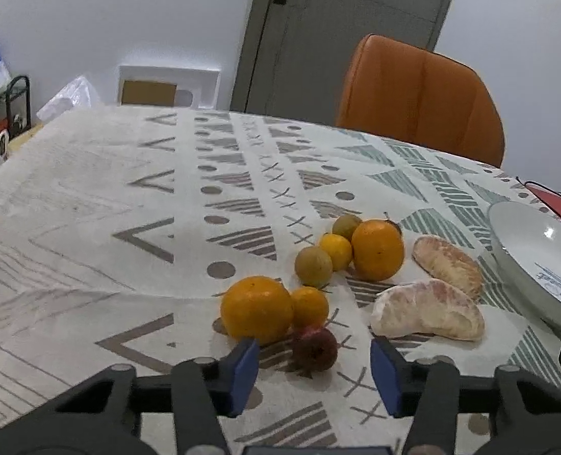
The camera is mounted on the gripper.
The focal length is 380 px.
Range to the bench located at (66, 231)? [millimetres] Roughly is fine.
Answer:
238
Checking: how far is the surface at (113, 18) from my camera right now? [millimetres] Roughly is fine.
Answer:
1356
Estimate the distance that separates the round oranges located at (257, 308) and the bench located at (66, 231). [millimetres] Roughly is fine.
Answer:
155
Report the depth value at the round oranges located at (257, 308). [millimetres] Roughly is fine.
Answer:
187
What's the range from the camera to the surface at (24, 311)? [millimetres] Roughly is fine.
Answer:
177
